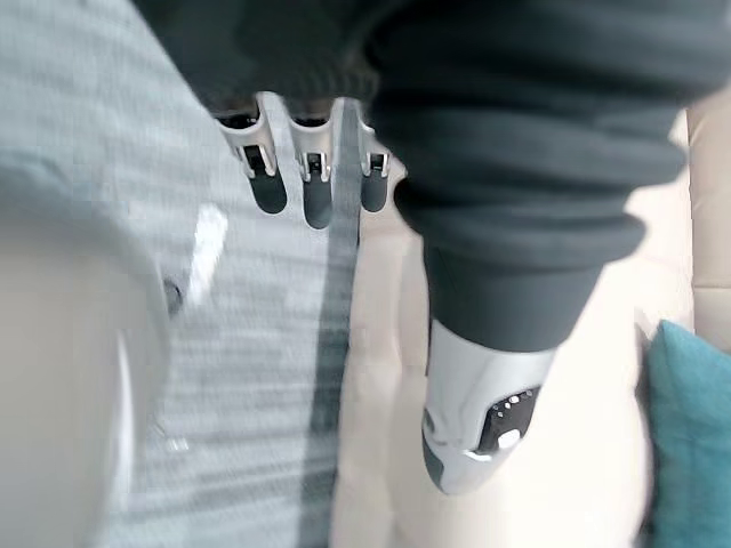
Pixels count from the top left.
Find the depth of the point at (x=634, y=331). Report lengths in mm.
447 mm
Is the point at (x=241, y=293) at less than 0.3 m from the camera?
no
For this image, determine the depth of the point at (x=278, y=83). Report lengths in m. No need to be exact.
0.08 m
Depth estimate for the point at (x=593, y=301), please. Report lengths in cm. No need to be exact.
39 cm
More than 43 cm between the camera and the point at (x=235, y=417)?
yes
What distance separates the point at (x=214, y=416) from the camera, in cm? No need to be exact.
56 cm
